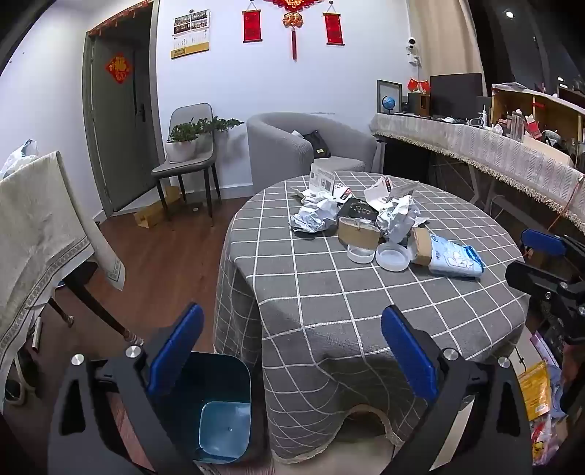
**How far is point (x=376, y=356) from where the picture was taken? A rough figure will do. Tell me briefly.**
I'd say 14 cm.

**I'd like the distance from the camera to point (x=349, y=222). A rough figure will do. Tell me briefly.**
I'd estimate 27 cm.

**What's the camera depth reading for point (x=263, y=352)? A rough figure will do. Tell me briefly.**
Depth: 20 cm.

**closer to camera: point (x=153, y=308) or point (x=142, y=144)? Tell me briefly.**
Point (x=153, y=308) is the nearer one.

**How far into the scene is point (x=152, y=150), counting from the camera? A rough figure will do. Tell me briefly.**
It's roughly 223 cm from the lens.

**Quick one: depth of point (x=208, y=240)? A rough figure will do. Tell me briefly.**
Depth: 126 cm.

